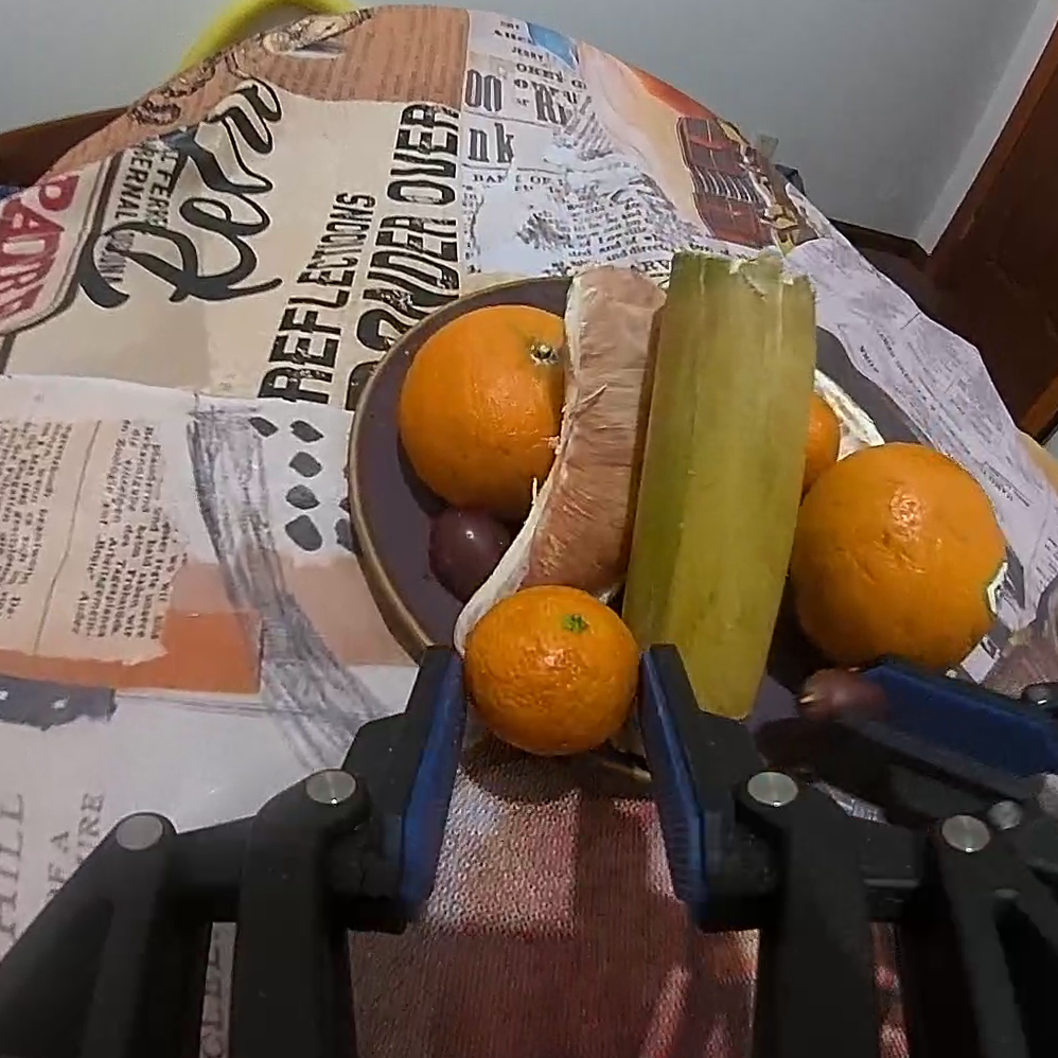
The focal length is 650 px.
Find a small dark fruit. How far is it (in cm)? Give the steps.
Position in the image: (469, 541)
Opposite edges: (439, 581), (486, 513)
Size in pixels = sqrt((486 - 439)^2 + (581 - 513)^2) = 83 px
Physical size ≈ 2.1 cm
Depth = focal length * physical size / size in pixels = 650 * 2.1 / 83 = 16.4 cm
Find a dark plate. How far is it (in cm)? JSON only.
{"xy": [392, 508], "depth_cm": 16.9}
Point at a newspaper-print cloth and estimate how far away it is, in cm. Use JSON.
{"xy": [45, 584], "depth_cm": 13.1}
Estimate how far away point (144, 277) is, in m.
0.220
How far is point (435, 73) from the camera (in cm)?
41.6
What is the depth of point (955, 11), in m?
1.236
